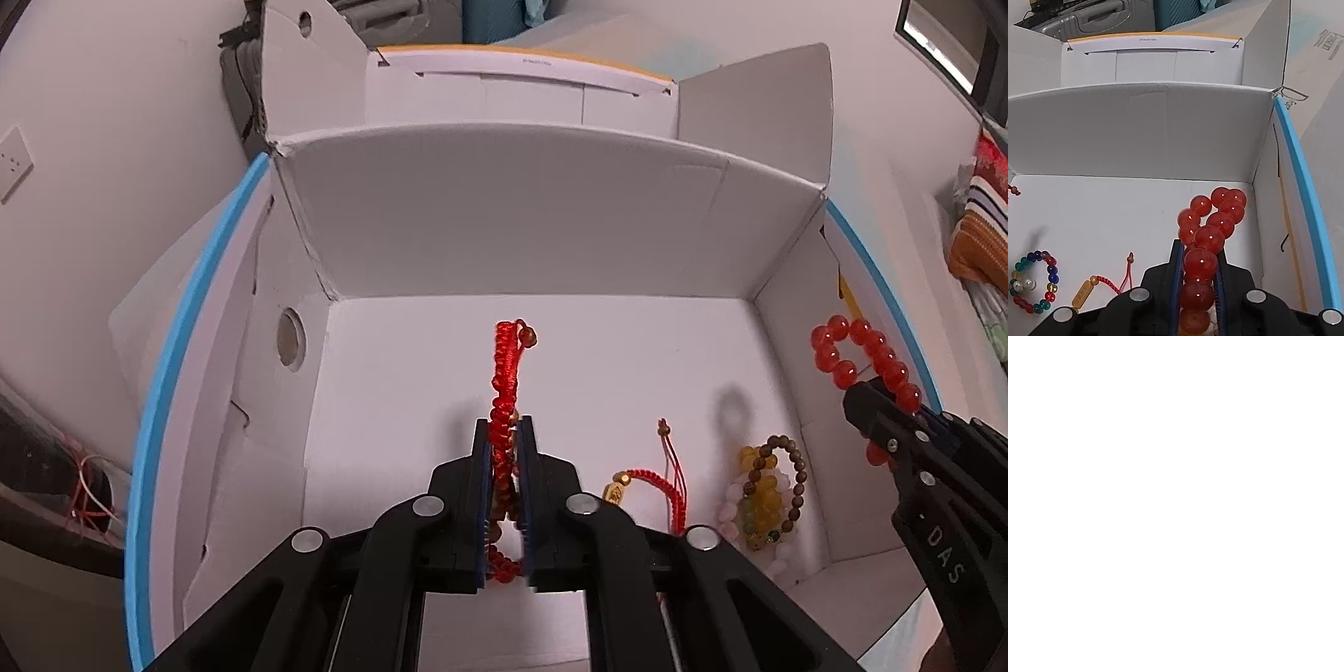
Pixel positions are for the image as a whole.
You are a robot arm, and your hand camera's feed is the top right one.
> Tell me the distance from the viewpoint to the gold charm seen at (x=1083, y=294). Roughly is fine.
0.19 meters
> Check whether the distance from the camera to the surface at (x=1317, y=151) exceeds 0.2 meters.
Yep
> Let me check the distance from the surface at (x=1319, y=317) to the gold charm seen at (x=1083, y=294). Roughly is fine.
0.20 meters
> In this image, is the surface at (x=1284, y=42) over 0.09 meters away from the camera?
Yep
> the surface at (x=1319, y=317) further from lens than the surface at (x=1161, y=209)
Nope
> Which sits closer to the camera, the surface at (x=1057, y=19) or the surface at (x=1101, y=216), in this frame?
The surface at (x=1101, y=216)
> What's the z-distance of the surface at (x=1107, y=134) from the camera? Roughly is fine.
0.24 meters
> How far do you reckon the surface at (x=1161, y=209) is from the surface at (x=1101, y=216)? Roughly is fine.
0.06 meters
